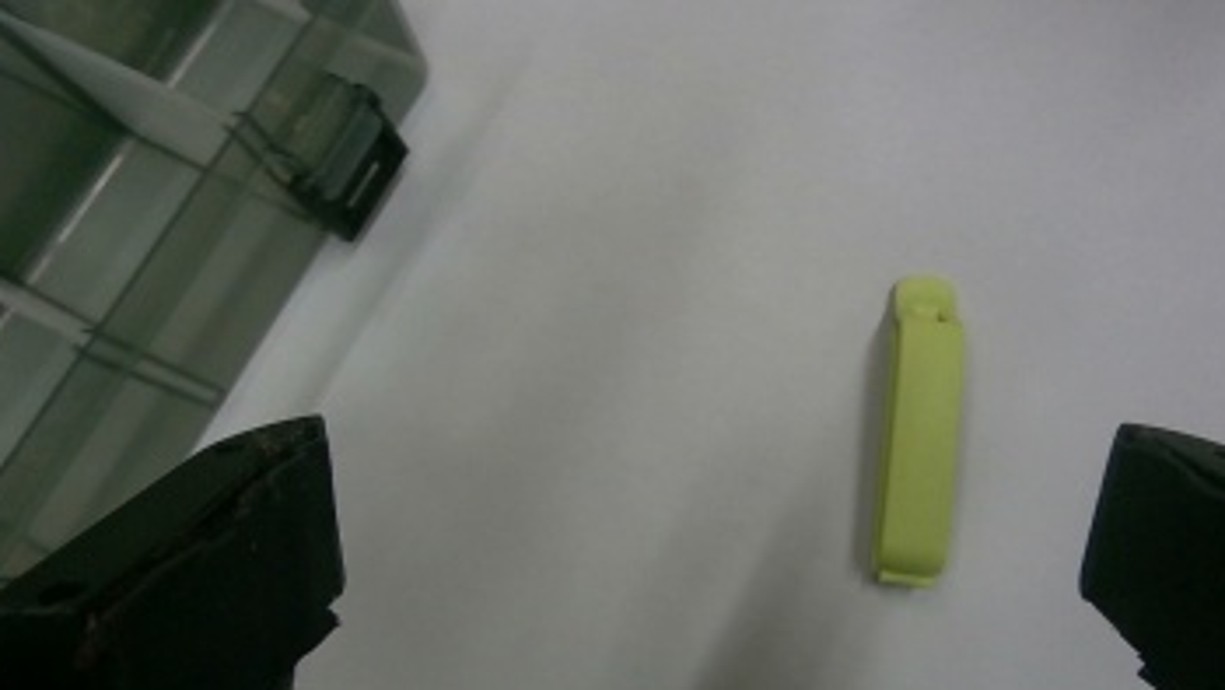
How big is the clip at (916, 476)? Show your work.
True size ≈ 6.5 cm
Opposite edges: (909, 586), (931, 279)
Size in pixels = √((931 - 909)² + (586 - 279)²) = 308 px
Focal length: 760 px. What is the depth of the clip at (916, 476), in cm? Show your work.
Depth = focal length × true size / size in pixels = 760 × 6.5 / 308 = 16.0 cm
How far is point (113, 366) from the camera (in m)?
0.139
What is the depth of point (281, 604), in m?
0.074
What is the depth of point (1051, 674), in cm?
15.3
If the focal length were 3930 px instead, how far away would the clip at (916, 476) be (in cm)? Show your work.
Depth = focal length × true size / size in pixels = 3930 × 6.5 / 308 = 82.9 cm
